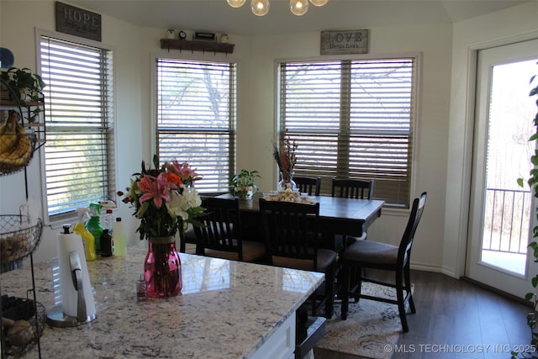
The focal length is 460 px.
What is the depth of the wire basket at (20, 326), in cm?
120.2
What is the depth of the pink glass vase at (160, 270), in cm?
162.6
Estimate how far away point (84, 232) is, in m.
2.006
